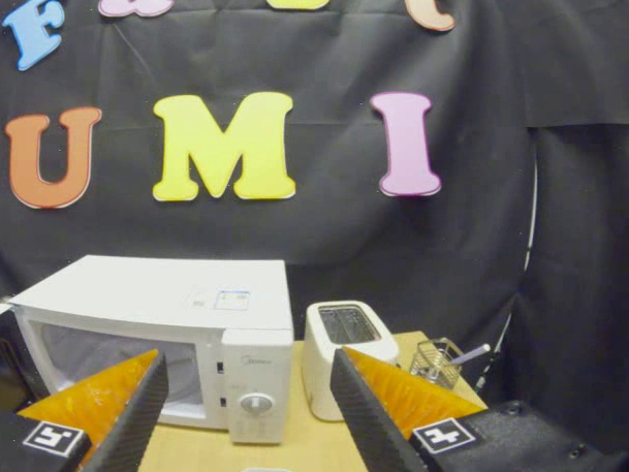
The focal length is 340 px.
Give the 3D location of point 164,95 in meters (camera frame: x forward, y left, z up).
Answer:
(0.708, 0.362, 0.410)

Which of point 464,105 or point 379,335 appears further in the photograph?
point 464,105

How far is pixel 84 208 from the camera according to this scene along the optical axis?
71.2 centimetres

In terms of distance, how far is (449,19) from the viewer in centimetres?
76.6

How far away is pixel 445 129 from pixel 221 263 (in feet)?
2.302

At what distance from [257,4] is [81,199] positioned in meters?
0.791

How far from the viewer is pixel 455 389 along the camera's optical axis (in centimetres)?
55.2

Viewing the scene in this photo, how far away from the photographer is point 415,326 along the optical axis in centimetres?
92.2

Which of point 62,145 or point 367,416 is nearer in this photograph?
point 367,416

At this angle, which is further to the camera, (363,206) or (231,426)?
(363,206)

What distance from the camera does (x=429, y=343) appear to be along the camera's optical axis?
648mm

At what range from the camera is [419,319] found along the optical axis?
36.12 inches

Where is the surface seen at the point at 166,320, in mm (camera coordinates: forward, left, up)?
(357, 172, -118)

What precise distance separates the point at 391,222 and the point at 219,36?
718mm

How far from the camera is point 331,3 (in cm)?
73.1

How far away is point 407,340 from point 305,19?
0.976 meters

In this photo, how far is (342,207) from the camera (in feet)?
2.707

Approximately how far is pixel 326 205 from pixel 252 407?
0.577m

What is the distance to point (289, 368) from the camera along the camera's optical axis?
1.153ft

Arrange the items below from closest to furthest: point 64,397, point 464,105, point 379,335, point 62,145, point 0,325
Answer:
point 64,397, point 0,325, point 379,335, point 62,145, point 464,105

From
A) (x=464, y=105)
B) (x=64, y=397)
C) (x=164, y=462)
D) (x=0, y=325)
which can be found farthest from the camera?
(x=464, y=105)

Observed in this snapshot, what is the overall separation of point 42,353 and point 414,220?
879mm

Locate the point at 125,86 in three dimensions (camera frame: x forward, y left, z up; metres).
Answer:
(0.678, 0.470, 0.451)
